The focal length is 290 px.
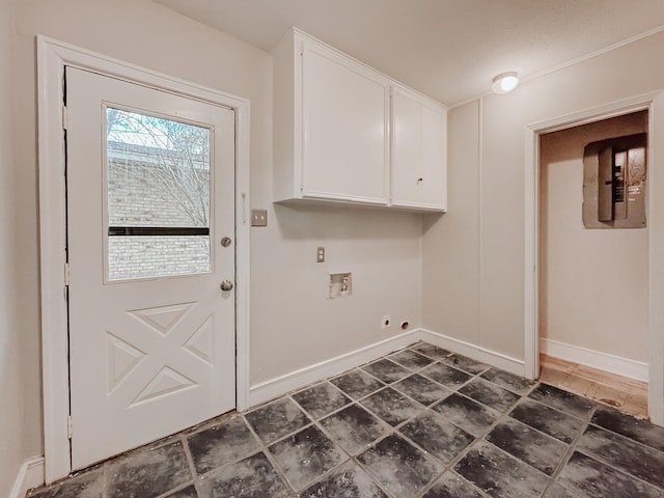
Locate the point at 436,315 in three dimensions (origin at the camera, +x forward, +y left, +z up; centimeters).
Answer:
(308, -111, -71)

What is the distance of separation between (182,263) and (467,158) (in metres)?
2.60

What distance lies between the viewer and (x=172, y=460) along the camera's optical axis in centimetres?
153

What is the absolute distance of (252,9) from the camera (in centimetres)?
166

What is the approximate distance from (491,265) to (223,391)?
241cm

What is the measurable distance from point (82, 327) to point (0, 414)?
422mm

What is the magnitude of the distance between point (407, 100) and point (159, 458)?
3009 mm

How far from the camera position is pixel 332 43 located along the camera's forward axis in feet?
6.35

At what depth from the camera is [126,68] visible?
1.52m

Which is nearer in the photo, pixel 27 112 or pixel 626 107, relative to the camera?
pixel 27 112

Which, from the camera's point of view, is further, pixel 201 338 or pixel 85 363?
pixel 201 338

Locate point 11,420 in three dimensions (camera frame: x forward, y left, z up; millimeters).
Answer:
(1230, 1363, -731)

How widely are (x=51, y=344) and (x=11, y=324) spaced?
193 millimetres

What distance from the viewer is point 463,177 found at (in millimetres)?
2793

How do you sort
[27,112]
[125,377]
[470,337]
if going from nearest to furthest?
[27,112], [125,377], [470,337]

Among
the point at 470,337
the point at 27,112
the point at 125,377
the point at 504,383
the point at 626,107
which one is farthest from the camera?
the point at 470,337

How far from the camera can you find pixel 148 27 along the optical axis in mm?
1594

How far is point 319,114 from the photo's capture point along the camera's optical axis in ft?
6.29

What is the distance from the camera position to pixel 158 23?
162 cm

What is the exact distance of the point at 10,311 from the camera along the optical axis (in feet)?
4.03

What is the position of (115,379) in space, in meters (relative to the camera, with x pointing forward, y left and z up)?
(1.55, 1.16, -0.70)

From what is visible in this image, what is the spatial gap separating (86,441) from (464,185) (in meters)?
3.27
